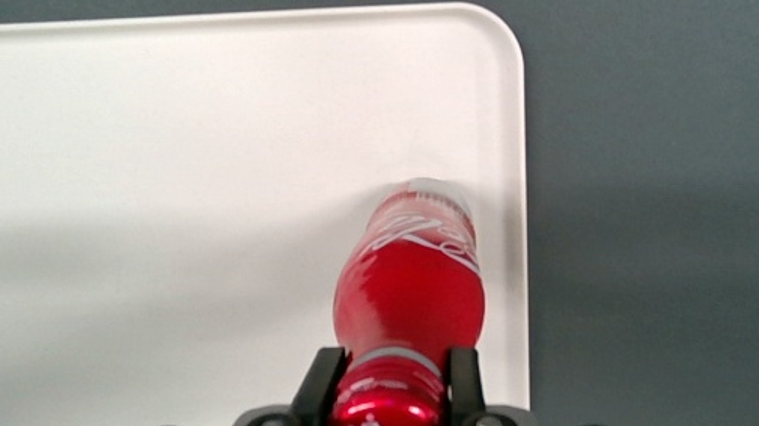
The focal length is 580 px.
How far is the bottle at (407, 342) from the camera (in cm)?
16.6
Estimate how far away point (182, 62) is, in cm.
31.0
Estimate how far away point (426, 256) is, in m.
0.189
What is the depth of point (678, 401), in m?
0.359
